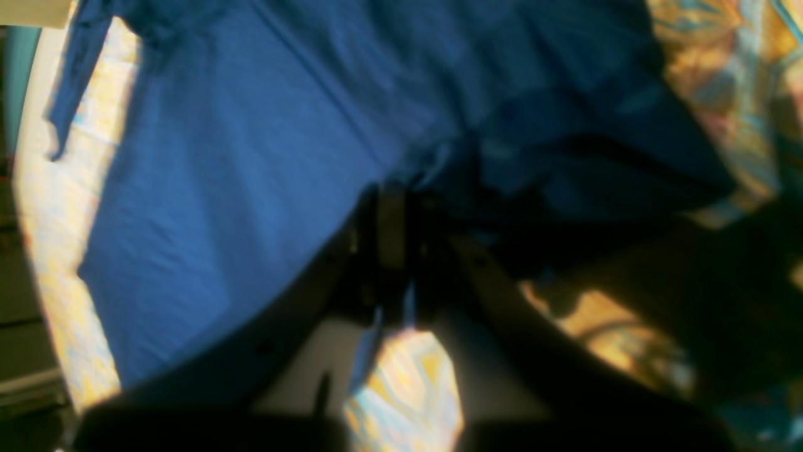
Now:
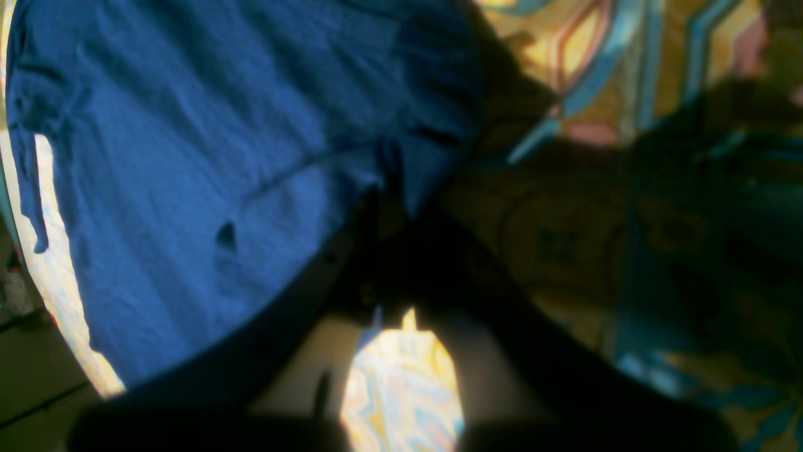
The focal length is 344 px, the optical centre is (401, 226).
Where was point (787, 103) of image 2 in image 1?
out of view
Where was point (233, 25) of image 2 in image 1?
out of view
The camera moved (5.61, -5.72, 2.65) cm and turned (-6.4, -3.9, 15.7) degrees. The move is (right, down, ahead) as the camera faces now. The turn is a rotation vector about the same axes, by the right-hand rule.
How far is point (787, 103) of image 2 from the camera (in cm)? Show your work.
Match in image 1: out of view, so can't triangulate
Depth by eye ≈ 6.3 cm
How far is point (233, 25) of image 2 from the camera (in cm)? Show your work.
Match in image 1: out of view, so can't triangulate
Depth by eye ≈ 12.5 cm
